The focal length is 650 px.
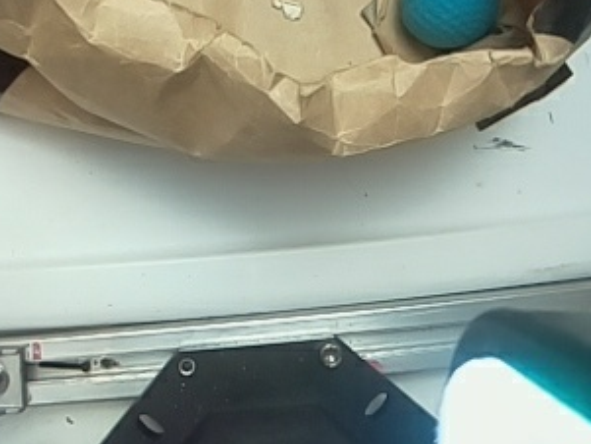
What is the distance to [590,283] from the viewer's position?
0.36 m

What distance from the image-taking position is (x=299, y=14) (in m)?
0.31

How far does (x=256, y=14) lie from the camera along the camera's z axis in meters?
0.30

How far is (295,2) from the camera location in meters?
0.31

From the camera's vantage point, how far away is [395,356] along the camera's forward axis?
1.112 feet

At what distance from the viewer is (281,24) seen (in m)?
0.30

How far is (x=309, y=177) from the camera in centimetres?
32.7

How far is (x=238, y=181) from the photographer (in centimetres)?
32.2
